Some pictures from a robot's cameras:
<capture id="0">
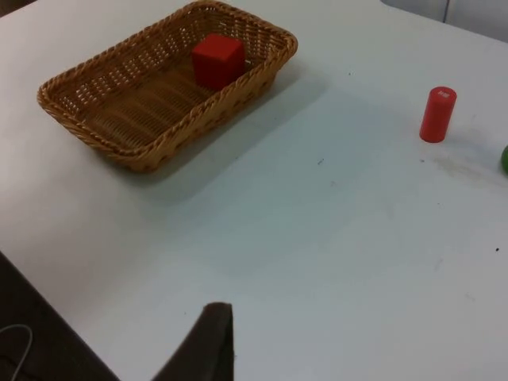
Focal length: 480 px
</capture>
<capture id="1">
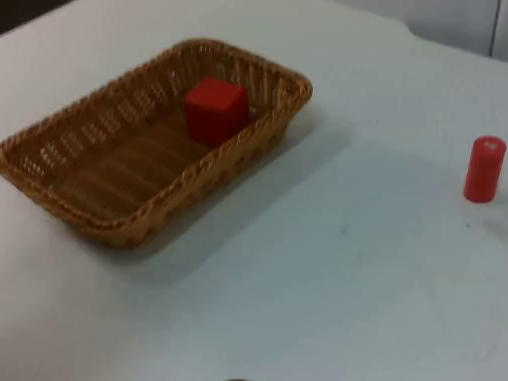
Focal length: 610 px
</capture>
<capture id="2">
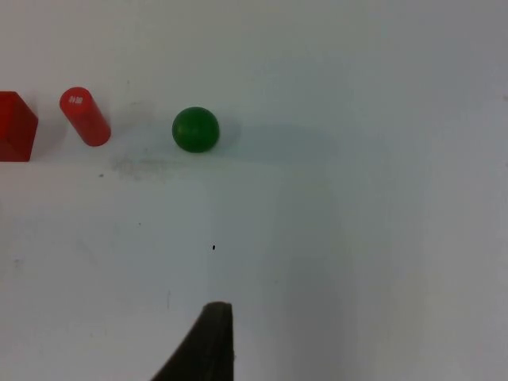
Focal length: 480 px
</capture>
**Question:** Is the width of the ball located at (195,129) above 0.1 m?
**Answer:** nope

